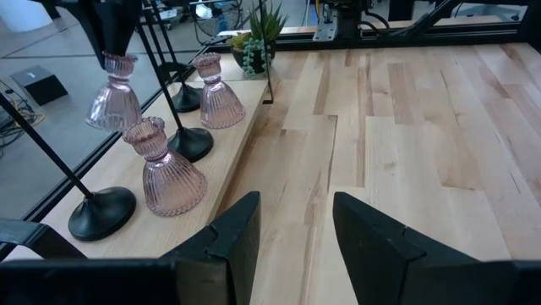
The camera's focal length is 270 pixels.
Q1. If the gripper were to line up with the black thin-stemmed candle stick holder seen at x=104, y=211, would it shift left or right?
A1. left

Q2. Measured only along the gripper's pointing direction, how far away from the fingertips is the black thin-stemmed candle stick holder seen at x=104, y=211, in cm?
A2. 14.8

